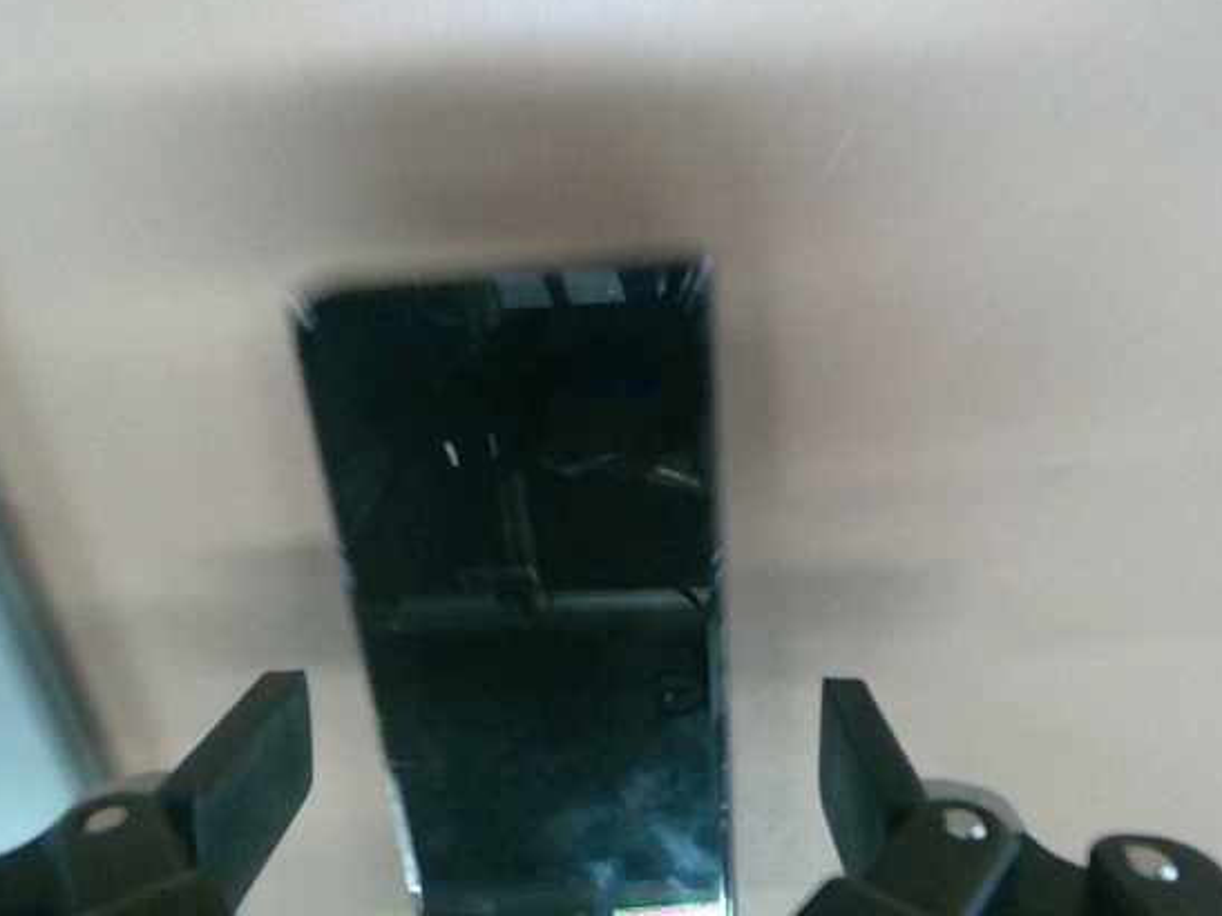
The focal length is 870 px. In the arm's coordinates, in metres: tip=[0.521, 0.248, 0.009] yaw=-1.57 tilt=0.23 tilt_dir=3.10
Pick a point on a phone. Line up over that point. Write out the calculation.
Phone: pixel (517, 584)
Where the gripper would land: (574, 697)
Gap right in the image ≈ -0.009 m
Gap up in the image ≈ 0.028 m
Image right, in the arm's axes = (cos(yaw), sin(yaw)) = (cos(-1.57), sin(-1.57)) = (0.001, -1.000)
Image up, in the arm's axes = (-sin(yaw), cos(yaw)) = (1.000, 0.001)
Move = gap right × image right + gap up × image up = -0.009 × (0.001, -1.000) + 0.028 × (1.000, 0.001) = (0.028, 0.009) m
Target = tip + move = (0.521, 0.248) + (0.028, 0.009) = (0.549, 0.257) m
Length of the move = √(0.028² + 0.009²) = 0.029 m
Already lined up (within 0.02 m)? 0.029 ≥ 0.02, so no
